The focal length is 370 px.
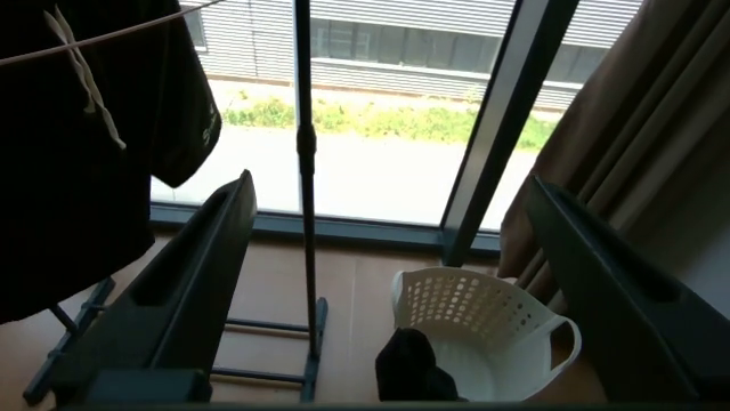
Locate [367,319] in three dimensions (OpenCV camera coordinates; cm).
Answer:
(2.1, 40.7, 134.1)

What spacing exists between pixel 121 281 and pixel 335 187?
0.858m

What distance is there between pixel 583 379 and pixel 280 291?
3.508ft

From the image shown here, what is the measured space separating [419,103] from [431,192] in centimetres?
44.3

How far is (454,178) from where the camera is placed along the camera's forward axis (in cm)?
148.9

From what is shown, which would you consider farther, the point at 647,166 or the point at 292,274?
the point at 292,274

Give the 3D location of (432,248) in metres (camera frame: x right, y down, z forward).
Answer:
(0.303, 0.176, 1.581)

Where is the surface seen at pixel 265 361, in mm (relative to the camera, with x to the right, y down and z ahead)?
(-312, 496, 1182)

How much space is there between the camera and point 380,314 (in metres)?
1.362

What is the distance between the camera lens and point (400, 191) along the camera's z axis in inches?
60.47

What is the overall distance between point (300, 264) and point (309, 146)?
3.209 feet

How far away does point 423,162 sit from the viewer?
141.9 cm

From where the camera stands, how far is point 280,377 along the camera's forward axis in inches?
44.14

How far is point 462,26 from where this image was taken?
1.031m

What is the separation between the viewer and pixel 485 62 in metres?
1.114

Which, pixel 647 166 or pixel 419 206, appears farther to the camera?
pixel 419 206

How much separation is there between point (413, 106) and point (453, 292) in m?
0.618

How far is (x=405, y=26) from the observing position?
1033 millimetres

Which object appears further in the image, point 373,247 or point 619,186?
point 373,247

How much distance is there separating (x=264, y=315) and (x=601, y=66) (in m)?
1.316

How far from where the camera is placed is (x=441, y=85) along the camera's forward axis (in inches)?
46.08
